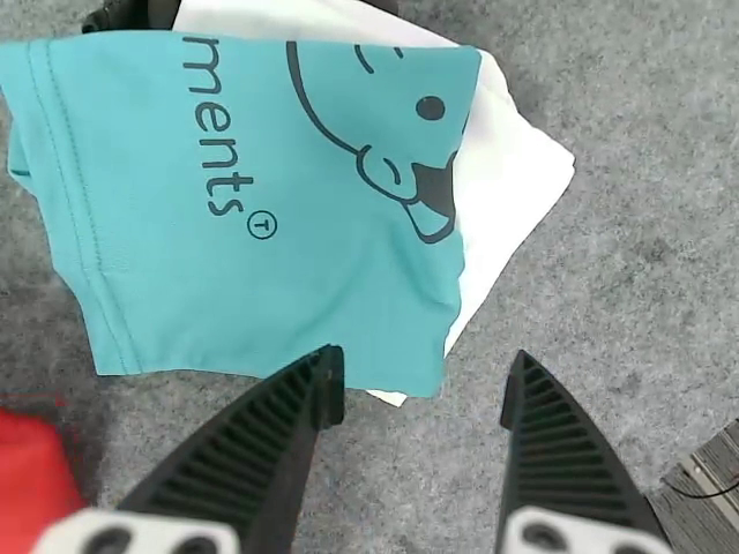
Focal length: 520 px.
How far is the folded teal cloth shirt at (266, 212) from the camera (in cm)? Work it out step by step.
True span ≈ 15.3 cm
Endpoints: (38, 201), (454, 222)
Apparent span = √((454 - 38)² + (222 - 201)²) = 417 px
Depth = focal length × true span / apparent span = 520 × 15.3 / 417 = 19.1 cm
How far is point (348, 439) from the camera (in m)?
0.270
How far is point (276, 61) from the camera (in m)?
0.181
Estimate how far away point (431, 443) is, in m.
0.271
